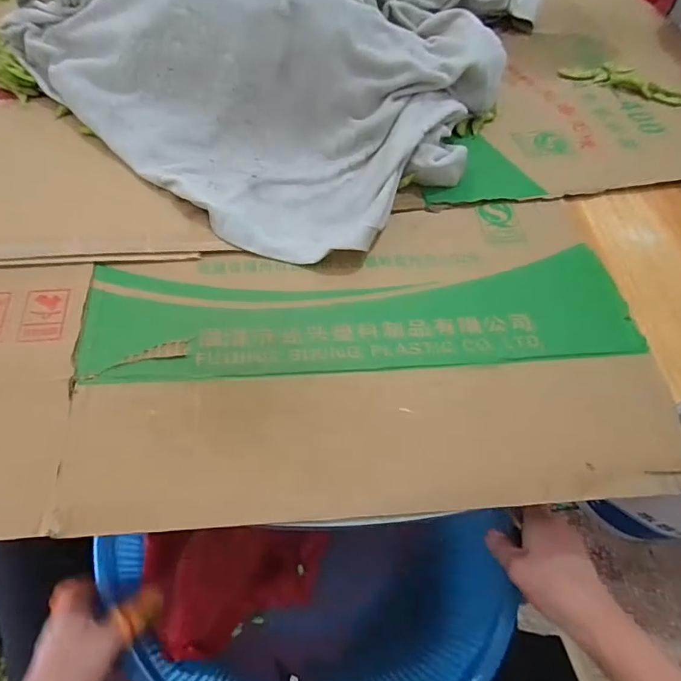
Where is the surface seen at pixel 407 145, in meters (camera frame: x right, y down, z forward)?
(0.066, -0.199, 0.477)

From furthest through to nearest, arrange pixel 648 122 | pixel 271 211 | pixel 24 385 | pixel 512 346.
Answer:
pixel 648 122, pixel 271 211, pixel 512 346, pixel 24 385

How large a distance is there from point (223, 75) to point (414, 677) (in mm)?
628

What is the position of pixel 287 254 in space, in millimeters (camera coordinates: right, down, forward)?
(-54, -85, 449)

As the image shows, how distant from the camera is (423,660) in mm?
474

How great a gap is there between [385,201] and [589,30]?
59.8 centimetres

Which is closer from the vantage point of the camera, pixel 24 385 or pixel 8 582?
pixel 24 385

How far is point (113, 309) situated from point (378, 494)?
0.900ft

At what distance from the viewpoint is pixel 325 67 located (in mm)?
473

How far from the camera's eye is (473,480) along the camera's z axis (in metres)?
0.36

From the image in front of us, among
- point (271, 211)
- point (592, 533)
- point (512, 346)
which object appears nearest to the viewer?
point (512, 346)

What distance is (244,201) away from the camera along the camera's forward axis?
1.545ft

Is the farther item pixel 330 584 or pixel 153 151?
pixel 330 584

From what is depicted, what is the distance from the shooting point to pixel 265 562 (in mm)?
531

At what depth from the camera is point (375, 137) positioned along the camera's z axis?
1.682 feet

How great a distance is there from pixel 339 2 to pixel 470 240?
27.6 cm

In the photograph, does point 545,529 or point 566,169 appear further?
point 566,169

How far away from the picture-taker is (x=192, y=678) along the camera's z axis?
41.8cm

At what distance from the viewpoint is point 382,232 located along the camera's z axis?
482mm

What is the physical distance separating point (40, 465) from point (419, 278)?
36.5 cm

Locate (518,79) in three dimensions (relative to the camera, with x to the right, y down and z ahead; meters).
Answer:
(0.238, -0.355, 0.649)

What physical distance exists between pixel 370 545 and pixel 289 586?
0.11 meters

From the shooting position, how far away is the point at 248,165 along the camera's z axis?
504 millimetres
